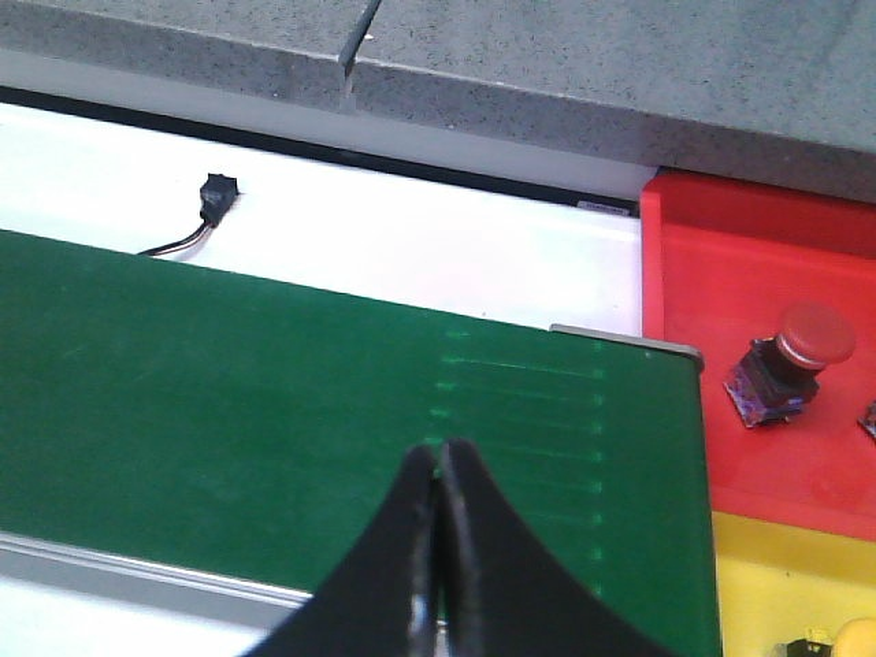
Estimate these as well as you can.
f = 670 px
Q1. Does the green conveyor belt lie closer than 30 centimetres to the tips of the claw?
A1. yes

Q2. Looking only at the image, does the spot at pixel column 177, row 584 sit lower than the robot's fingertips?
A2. yes

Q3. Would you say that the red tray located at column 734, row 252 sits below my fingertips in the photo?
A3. no

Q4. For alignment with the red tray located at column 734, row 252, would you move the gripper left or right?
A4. right

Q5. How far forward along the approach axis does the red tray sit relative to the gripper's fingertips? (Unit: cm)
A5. 36.7 centimetres

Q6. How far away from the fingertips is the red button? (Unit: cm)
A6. 29.8 centimetres

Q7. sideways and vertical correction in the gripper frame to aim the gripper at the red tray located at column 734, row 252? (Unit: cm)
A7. right: 21.4 centimetres, down: 5.8 centimetres

